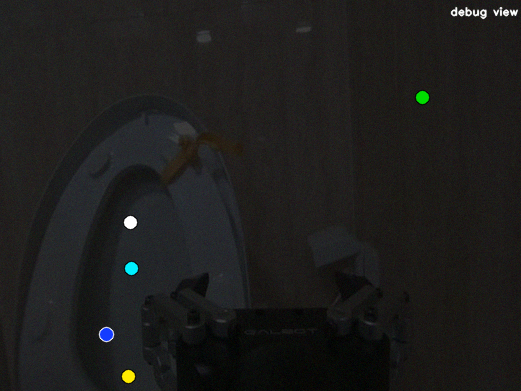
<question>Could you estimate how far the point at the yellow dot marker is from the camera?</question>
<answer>The point at the yellow dot marker lies at roughly 45.9 centimeters from the camera.</answer>
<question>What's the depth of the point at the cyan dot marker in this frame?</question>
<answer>Relative to the camera, the point at the cyan dot marker sits at a depth of 45.7 centimeters.</answer>
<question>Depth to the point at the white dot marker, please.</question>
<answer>The point at the white dot marker lies at roughly 46.0 centimeters from the camera.</answer>
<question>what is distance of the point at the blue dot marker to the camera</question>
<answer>The point at the blue dot marker lies at roughly 44.6 centimeters from the camera.</answer>
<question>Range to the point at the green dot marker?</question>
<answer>Measured from the camera, the point at the green dot marker is 42.3 centimeters away.</answer>
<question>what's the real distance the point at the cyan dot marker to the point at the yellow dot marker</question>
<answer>Measured in 3D, the distance from the point at the cyan dot marker to the point at the yellow dot marker is 14.3 centimeters.</answer>
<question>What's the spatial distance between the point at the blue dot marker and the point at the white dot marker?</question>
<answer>The distance of the point at the blue dot marker from the point at the white dot marker is about 14.9 centimeters.</answer>
